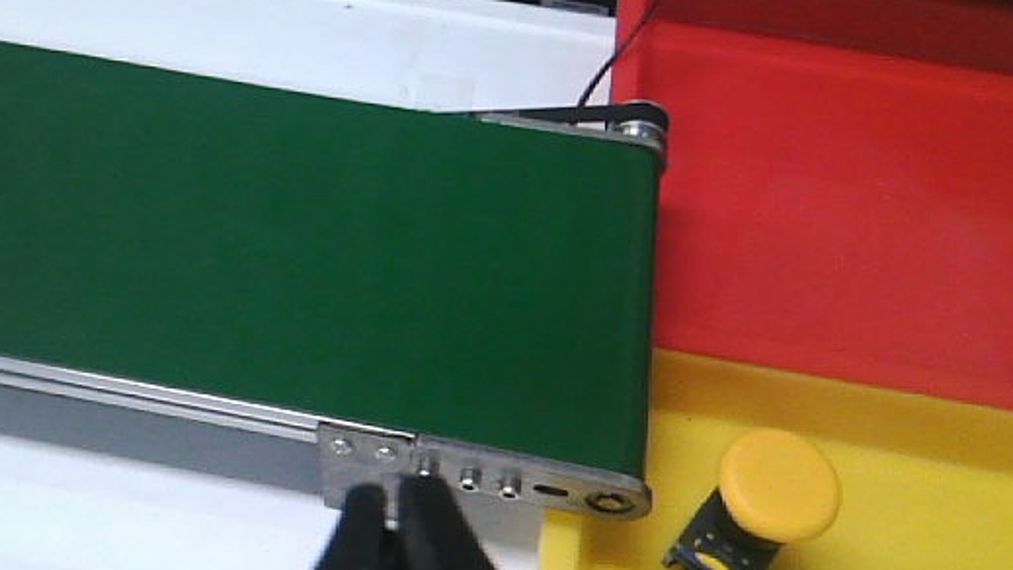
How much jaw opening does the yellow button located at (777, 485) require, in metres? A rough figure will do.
0.04 metres
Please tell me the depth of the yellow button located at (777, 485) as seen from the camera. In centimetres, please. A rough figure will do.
31 centimetres
